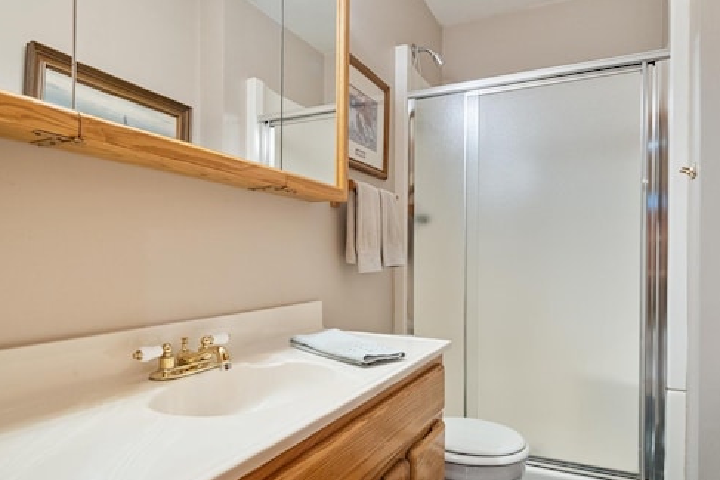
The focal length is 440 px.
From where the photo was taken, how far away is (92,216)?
86 centimetres

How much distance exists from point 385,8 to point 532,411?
2.02 metres

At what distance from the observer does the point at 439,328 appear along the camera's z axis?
2.15m

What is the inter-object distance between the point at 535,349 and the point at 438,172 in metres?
0.97

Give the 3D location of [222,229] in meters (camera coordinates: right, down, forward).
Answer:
(-0.35, -0.02, 1.15)

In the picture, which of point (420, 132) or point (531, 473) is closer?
point (531, 473)

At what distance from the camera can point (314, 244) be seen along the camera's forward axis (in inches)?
59.5

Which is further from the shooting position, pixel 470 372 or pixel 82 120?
pixel 470 372

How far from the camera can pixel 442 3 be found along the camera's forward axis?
8.67 feet

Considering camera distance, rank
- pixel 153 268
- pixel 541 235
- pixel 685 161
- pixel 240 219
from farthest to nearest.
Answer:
1. pixel 541 235
2. pixel 685 161
3. pixel 240 219
4. pixel 153 268

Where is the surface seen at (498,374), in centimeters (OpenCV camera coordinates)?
(67, 65, 207)

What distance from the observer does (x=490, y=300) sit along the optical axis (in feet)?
6.90

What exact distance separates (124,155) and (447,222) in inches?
62.5

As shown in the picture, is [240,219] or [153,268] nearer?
[153,268]

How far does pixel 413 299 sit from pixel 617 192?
102 centimetres

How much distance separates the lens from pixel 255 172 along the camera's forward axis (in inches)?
44.1

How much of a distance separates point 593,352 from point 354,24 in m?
1.73

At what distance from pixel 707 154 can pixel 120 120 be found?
5.64 ft

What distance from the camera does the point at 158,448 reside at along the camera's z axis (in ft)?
1.85

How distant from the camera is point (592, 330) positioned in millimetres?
1894

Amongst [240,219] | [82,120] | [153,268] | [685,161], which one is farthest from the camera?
[685,161]

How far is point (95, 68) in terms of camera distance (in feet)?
2.71

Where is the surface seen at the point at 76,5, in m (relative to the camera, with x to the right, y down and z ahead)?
(-0.49, -0.41, 0.81)
